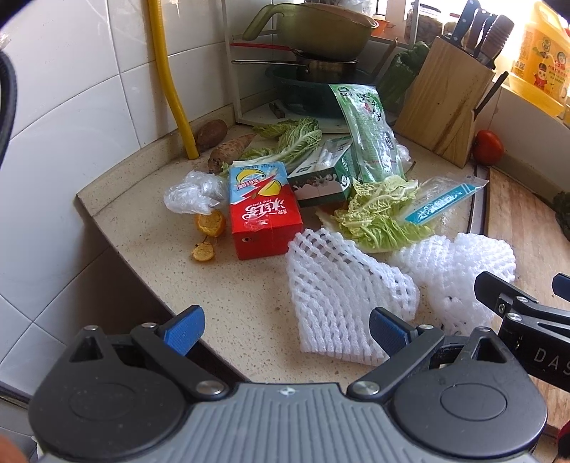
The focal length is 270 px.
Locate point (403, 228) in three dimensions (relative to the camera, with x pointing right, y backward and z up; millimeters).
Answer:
(108, -229, 17)

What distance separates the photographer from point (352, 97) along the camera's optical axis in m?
0.290

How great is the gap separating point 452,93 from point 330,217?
12.50 inches

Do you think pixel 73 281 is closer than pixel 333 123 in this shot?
Yes

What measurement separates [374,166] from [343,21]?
0.853 feet

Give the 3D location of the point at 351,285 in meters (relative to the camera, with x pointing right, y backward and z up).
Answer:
(0.050, -0.203, -0.031)

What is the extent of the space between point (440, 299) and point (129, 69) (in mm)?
447

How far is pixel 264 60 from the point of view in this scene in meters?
0.373

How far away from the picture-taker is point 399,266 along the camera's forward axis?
216 mm

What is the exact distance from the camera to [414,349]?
7.6 centimetres

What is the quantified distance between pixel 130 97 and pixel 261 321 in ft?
1.125

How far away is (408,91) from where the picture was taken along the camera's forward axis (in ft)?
1.224

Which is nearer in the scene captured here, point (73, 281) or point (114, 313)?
point (73, 281)

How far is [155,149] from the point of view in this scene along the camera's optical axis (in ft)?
1.166

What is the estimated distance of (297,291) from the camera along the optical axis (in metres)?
0.211

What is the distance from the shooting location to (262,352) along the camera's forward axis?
0.664ft

